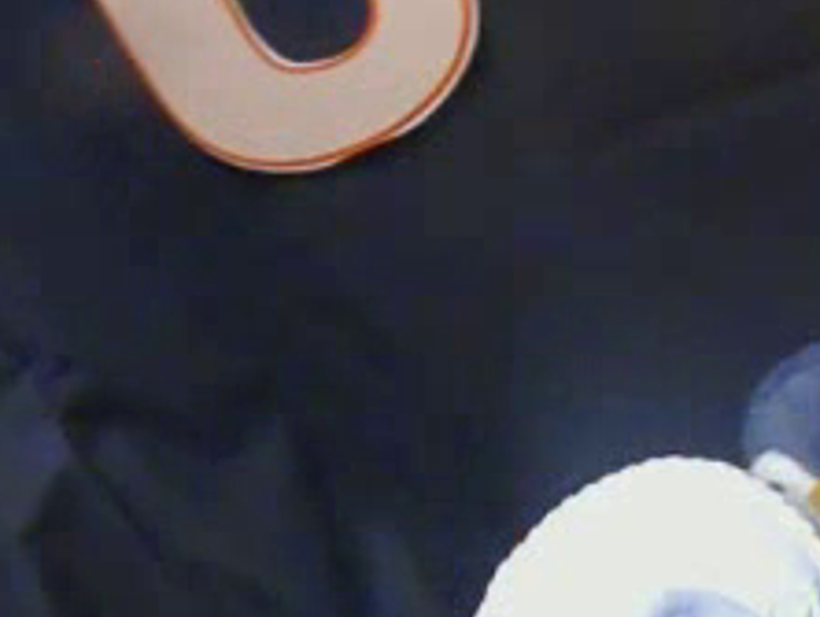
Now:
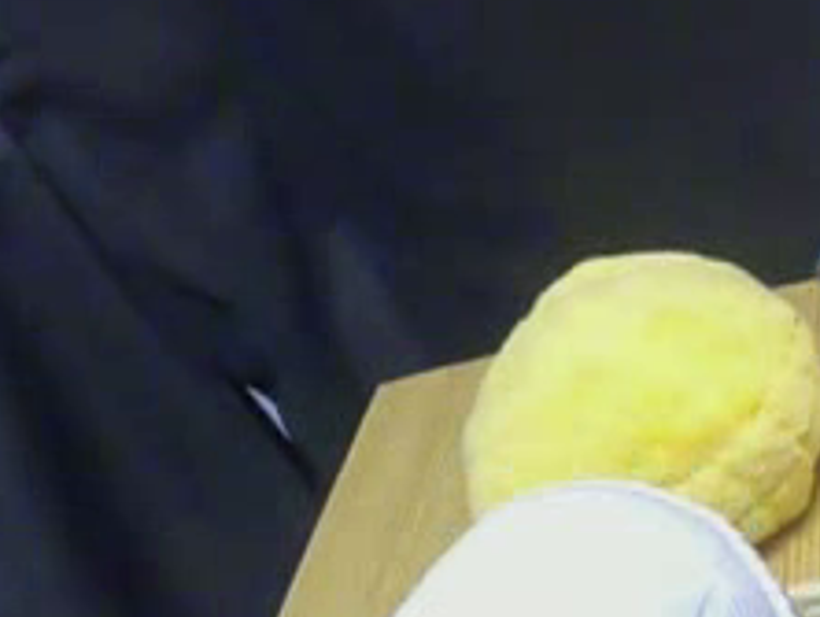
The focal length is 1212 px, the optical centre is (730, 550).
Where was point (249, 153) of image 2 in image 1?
[287, 455]
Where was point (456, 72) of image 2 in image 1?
[458, 387]
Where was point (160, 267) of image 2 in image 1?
[213, 558]
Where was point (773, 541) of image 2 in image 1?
out of view
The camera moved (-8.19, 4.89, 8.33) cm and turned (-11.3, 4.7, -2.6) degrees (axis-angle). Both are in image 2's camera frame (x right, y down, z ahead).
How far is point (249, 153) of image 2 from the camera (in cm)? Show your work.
Match in image 1: (287, 455)
Lens distortion: too large to triangulate
Depth ≈ 84.7 cm
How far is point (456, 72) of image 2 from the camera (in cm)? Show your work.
Match in image 1: (458, 387)
Lens distortion: too large to triangulate
Depth ≈ 75.9 cm
